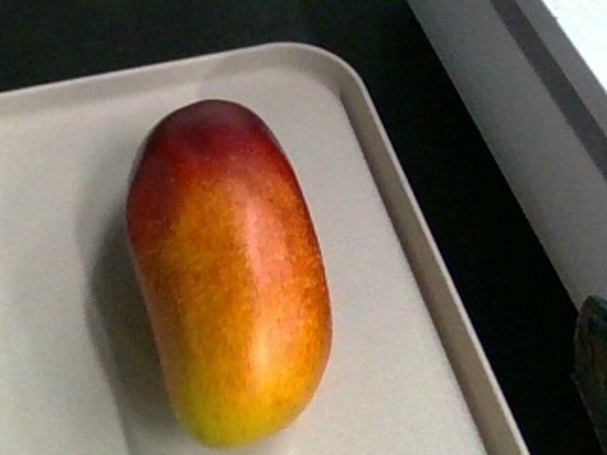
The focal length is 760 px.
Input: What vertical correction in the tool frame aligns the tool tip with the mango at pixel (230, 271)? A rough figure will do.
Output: Down: 3 in.
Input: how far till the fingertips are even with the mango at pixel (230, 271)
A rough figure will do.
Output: About 4 in.
